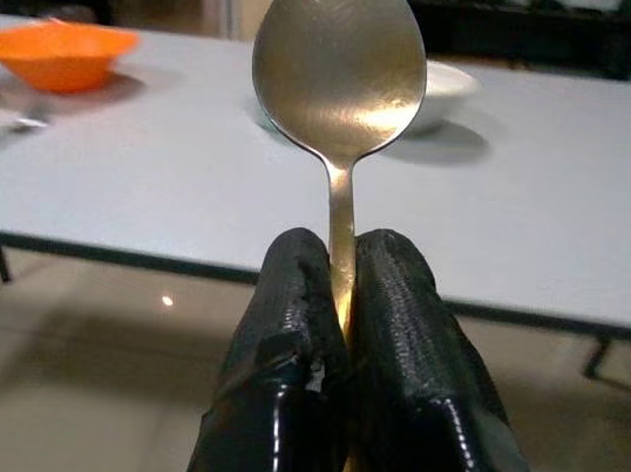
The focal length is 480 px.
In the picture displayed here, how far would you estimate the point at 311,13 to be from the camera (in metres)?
0.119

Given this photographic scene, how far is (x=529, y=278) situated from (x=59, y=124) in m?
0.458

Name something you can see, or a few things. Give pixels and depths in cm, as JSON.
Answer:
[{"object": "metal spoon", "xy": [337, 49], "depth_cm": 11.9}]

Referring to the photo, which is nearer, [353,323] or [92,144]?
[353,323]

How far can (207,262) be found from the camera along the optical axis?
31.1cm

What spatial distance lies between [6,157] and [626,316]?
0.494m

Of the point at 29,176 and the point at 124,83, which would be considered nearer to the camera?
the point at 29,176

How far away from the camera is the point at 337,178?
116mm

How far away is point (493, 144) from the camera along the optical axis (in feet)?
1.736

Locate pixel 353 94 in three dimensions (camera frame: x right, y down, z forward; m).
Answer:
(0.009, -0.035, 0.118)

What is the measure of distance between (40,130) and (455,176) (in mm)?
410

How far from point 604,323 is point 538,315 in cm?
3.9

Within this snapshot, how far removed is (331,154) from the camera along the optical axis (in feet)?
0.387

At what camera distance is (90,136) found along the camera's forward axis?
1.519 ft

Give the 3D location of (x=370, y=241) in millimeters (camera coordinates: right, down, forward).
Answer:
(11, 1, 99)

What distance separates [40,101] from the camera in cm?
53.2

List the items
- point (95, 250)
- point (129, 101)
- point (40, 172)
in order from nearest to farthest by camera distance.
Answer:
1. point (95, 250)
2. point (40, 172)
3. point (129, 101)

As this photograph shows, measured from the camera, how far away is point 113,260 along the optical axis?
1.042 ft
